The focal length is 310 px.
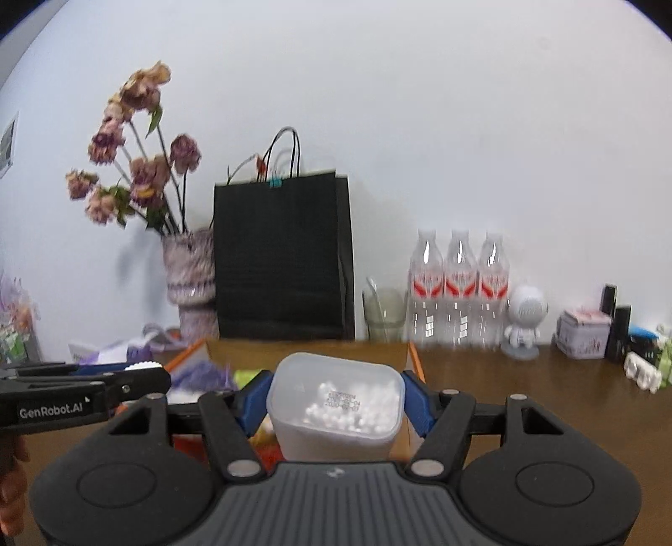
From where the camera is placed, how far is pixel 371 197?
571mm

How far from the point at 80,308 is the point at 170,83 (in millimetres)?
856

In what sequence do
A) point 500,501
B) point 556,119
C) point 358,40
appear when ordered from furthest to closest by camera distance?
point 358,40 > point 556,119 > point 500,501

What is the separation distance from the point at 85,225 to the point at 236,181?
2.255 feet

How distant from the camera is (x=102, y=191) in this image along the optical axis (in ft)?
1.51

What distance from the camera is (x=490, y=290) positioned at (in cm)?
51.1

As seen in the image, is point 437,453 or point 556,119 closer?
point 437,453

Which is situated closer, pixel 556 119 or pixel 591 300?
pixel 556 119

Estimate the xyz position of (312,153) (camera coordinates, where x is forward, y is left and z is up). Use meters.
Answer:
(0.571, 0.050, 0.299)

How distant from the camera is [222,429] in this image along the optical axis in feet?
0.23

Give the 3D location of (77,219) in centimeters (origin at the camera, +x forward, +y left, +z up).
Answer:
(78.8, 91.7, 29.8)

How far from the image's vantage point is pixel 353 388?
0.385 ft

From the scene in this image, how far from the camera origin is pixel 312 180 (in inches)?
18.98

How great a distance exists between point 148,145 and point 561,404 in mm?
1052

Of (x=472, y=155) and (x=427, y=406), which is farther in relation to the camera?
(x=472, y=155)

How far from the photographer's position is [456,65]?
450 millimetres

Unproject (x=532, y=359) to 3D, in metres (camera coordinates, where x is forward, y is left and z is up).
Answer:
(0.500, -0.369, -0.106)

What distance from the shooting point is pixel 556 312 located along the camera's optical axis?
1.772 feet

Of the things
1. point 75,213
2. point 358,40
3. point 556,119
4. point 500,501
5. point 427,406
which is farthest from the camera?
point 75,213

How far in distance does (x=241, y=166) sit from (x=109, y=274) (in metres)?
0.61

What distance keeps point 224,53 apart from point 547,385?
0.97m

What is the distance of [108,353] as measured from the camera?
0.39 m

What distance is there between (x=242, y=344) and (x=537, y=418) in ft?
1.46
